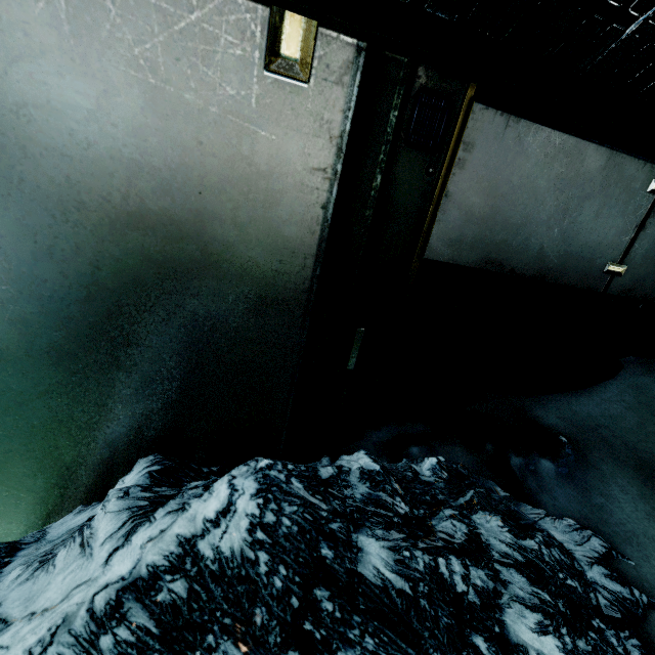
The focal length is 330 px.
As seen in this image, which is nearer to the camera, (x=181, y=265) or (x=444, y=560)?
(x=444, y=560)

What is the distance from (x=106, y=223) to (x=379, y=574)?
1.34 metres

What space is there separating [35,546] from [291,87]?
5.64 feet

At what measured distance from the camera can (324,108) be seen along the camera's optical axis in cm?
110

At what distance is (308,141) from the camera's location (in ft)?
3.71

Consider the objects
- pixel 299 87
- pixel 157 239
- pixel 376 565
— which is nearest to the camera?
pixel 376 565

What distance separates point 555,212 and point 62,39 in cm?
182

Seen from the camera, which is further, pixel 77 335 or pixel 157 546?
pixel 77 335

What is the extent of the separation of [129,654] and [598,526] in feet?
5.50

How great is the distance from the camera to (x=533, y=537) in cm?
115

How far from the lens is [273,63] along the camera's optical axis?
102cm

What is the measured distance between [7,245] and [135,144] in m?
0.55

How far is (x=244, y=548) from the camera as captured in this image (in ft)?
2.18

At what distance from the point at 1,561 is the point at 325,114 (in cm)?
174

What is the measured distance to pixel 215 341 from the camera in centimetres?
138

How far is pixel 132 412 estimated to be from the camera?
1448 millimetres

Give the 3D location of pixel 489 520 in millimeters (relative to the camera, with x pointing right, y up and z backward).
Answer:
(557, -663, -1125)

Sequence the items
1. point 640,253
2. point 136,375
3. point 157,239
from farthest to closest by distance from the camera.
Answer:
point 640,253
point 136,375
point 157,239

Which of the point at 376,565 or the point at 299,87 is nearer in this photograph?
the point at 376,565

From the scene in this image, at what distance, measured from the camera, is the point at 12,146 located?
3.25 feet

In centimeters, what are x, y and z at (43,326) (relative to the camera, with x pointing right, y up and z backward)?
(-106, 0, -123)

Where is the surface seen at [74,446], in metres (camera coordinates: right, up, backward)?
(-1.13, -0.53, -1.46)

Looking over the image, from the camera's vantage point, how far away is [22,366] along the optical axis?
1272 mm
